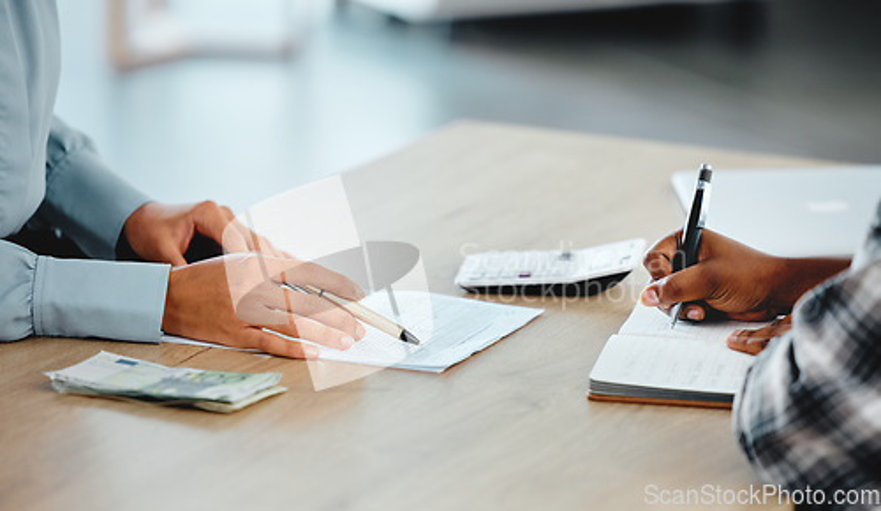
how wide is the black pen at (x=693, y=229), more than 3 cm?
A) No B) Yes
A
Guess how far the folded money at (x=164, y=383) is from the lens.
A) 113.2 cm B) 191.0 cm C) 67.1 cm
A
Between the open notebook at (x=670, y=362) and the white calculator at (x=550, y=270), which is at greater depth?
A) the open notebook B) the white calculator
B
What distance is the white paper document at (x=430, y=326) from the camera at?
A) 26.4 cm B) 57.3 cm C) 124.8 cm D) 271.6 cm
C
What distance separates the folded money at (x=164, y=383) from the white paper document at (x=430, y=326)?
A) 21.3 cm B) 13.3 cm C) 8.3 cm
A
